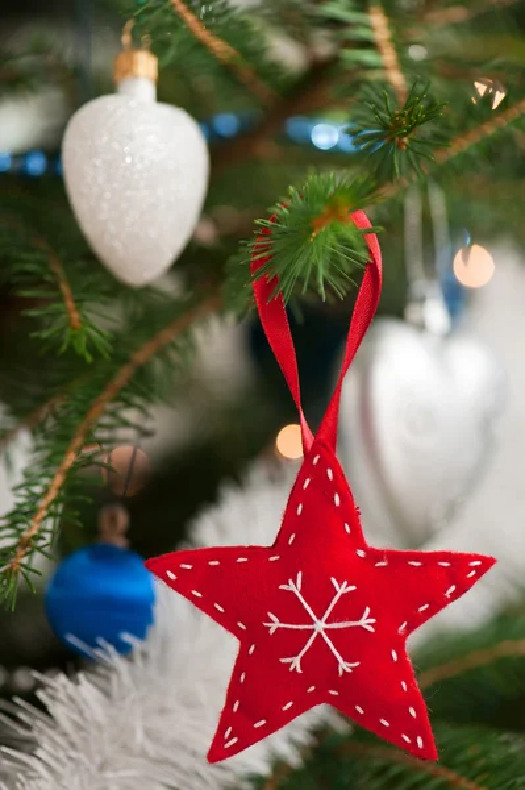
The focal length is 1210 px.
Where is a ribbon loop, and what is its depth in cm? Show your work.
Location: (286, 340)
Edges: (304, 453), (357, 211)
Span in pixels = sqrt((357 - 304)^2 + (453 - 211)^2) = 248 px
True span: about 6.9 cm
Depth = focal length * true span / span in pixels = 1210 * 6.9 / 248 = 33.7 cm
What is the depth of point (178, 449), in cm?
57.3
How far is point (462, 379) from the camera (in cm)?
47.5
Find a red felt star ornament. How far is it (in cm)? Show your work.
Location: (320, 591)
Edges: (320, 702), (355, 216)
Span in pixels = sqrt((355 - 320)^2 + (702 - 216)^2) = 487 px
True span: about 13.4 cm
Depth = focal length * true span / span in pixels = 1210 * 13.4 / 487 = 33.3 cm
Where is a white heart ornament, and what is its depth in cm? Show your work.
Location: (416, 428)
Edges: (398, 541), (432, 336)
Span in pixels = sqrt((432 - 398)^2 + (541 - 336)^2) = 208 px
True span: about 8.0 cm
Depth = focal length * true span / span in pixels = 1210 * 8.0 / 208 = 46.5 cm
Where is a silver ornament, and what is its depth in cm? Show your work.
Location: (136, 173)
Edges: (128, 49), (141, 283)
Span in pixels = sqrt((141 - 128)^2 + (283 - 49)^2) = 234 px
True span: about 6.9 cm
Depth = focal length * true span / span in pixels = 1210 * 6.9 / 234 = 35.7 cm
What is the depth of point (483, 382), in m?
0.49
